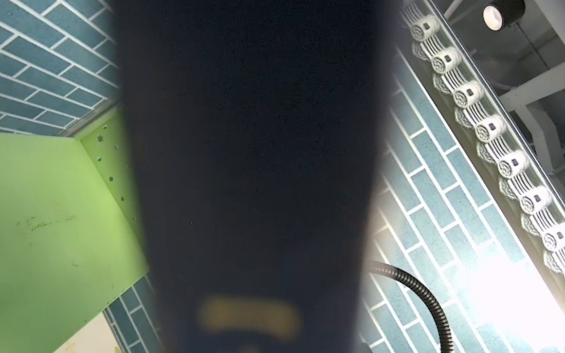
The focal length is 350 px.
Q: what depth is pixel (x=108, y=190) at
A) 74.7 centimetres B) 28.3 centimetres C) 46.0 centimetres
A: C) 46.0 centimetres
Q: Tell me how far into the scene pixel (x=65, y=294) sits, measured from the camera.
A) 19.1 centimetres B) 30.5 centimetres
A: B) 30.5 centimetres
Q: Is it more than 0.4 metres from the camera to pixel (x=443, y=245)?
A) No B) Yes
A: B) Yes
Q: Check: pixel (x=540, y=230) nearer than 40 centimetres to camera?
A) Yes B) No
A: B) No
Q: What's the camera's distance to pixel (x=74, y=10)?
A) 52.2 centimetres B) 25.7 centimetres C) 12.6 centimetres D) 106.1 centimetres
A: A) 52.2 centimetres
